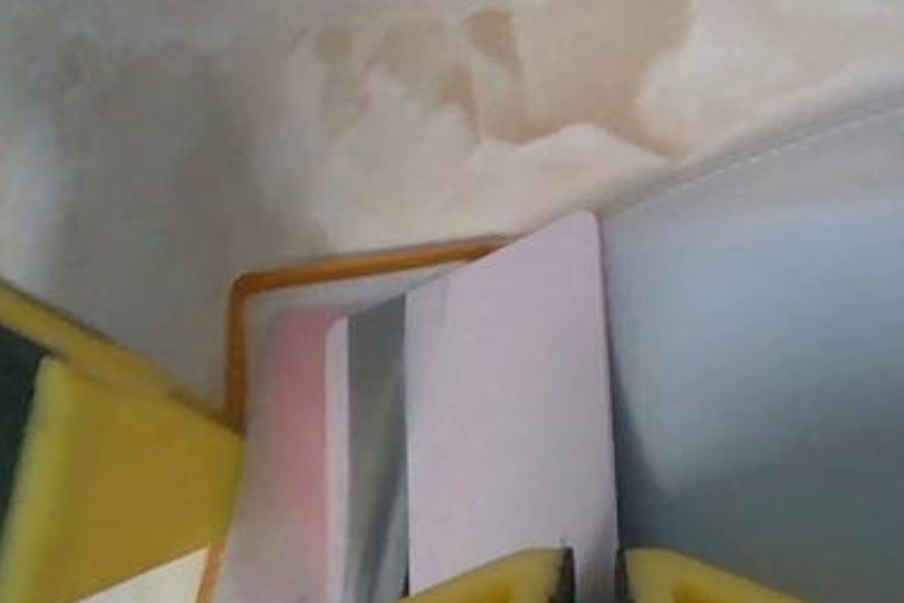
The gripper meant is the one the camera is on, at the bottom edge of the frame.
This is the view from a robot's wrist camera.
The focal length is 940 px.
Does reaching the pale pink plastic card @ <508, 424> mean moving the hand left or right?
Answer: left
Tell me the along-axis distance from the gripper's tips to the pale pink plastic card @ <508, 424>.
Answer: 1.0 in
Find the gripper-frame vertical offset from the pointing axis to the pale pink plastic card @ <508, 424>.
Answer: 0.1 in up
